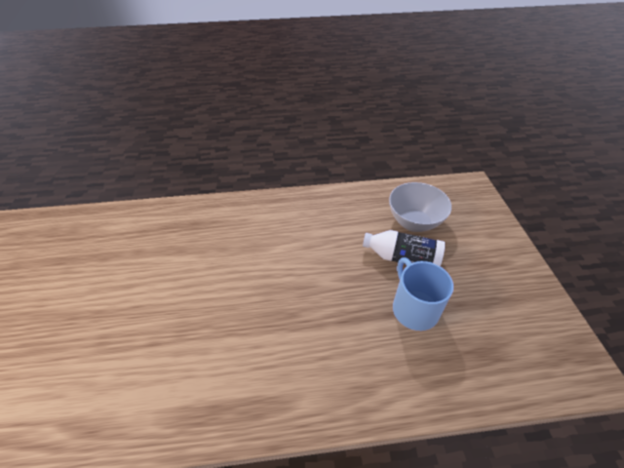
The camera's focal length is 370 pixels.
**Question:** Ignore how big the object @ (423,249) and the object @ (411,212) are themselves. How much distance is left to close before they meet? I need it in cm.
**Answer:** 2.3 cm

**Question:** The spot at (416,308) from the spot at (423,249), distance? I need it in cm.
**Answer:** 14.8 cm

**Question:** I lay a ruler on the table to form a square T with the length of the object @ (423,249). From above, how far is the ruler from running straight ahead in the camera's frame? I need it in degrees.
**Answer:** 17°

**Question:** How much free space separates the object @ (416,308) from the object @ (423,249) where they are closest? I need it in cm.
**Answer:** 2.5 cm

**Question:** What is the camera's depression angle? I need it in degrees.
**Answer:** 48°

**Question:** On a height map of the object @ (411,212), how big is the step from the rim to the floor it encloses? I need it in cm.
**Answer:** 5.7 cm

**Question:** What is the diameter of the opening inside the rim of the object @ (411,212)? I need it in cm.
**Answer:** 13.2 cm

